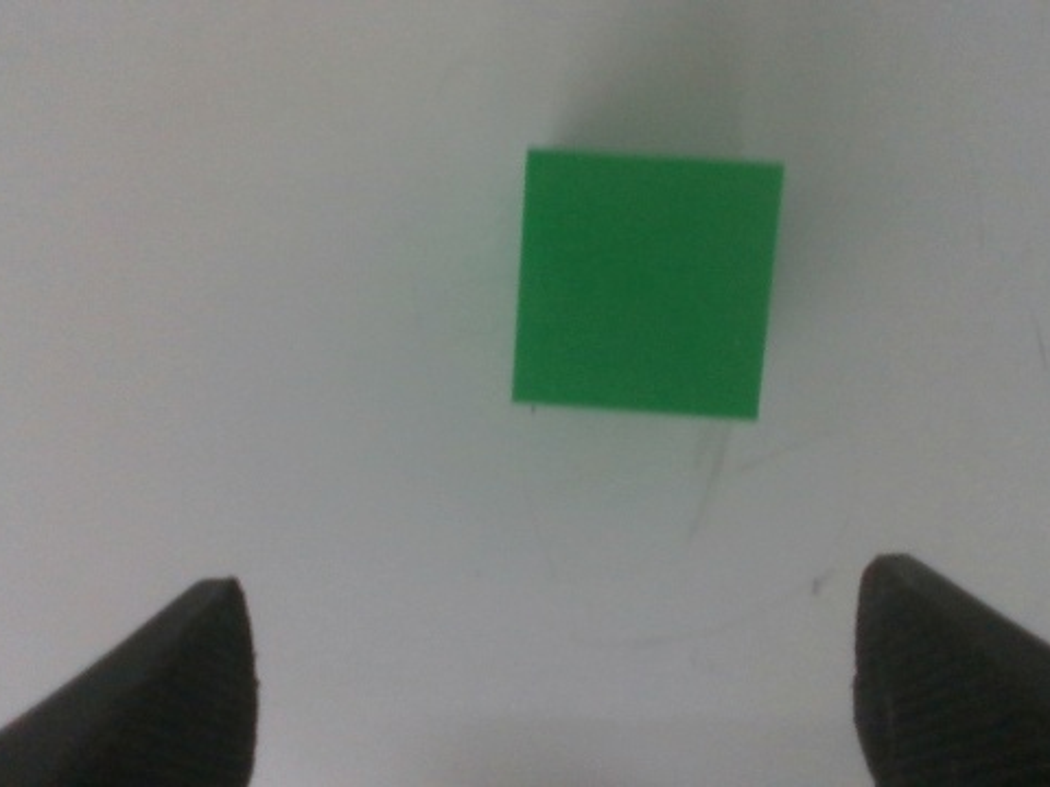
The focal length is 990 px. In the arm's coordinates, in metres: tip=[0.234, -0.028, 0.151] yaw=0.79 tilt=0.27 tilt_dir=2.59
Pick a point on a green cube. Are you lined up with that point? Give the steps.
Green cube: at (646, 226)
Spot straight below the gripper: (587, 448)
Error right in the image ~ 0.014 m
Error up in the image ~ 0.052 m
Image right, in the arm's axes = (cos(yaw), sin(yaw)) = (cos(0.79), sin(0.79)) = (0.704, 0.710)
Image up, in the arm's axes = (-sin(yaw), cos(yaw)) = (-0.710, 0.704)
Move = error right * image right + error up * image up = 0.014 * (0.704, 0.710) + 0.052 * (-0.710, 0.704) = (-0.027, 0.047) m
New position = tip + move = (0.234, -0.028) + (-0.027, 0.047) = (0.207, 0.019) m
Distance to move = sqrt((-0.027)**2 + 0.047**2) = 0.054 m
Lined up (within 0.02 m)? 0.054 >= 0.02, so no
